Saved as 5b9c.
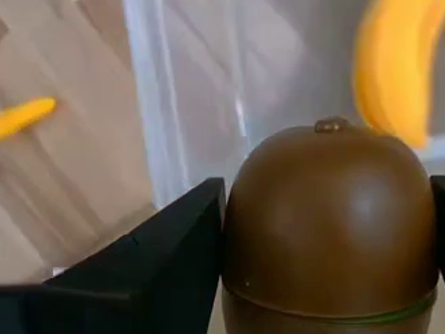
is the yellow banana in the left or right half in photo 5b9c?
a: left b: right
b: right
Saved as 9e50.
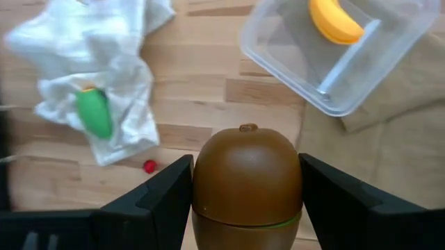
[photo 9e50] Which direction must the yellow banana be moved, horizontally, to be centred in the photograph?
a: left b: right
a: left
